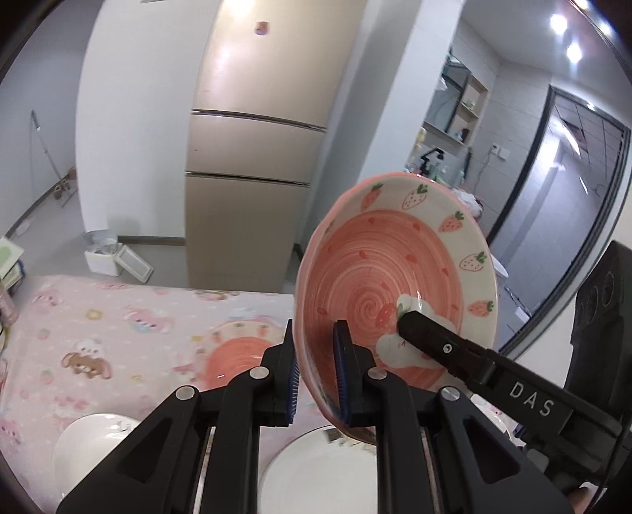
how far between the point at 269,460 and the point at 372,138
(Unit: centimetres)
approximately 118.2 cm

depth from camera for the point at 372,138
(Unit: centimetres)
approximately 100.3 cm

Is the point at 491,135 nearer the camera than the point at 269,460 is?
nope

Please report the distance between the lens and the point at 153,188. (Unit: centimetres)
approximately 122.4 cm

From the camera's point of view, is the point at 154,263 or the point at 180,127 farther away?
the point at 154,263

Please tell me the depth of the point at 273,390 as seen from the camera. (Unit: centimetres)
approximately 7.2 cm

